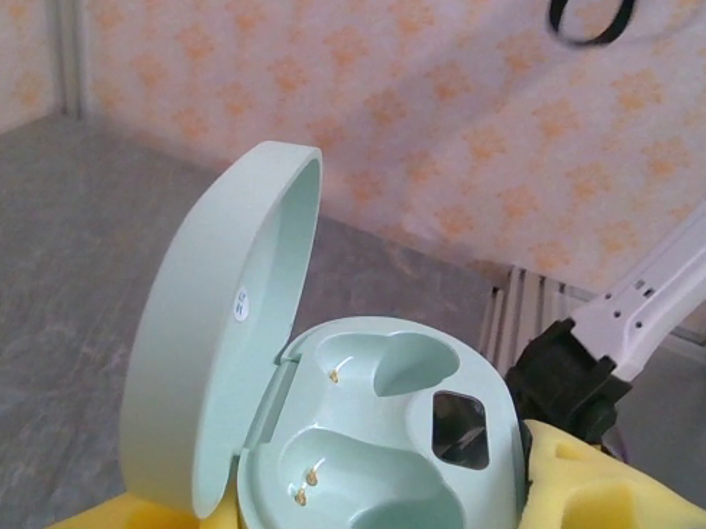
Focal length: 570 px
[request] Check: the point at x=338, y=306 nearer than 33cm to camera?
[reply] no
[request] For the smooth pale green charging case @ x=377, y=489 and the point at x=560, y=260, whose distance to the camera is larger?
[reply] the point at x=560, y=260
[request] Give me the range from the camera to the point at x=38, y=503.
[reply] approx. 42.1cm
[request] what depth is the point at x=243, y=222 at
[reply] approx. 6.6cm
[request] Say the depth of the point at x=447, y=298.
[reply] approx. 72.7cm
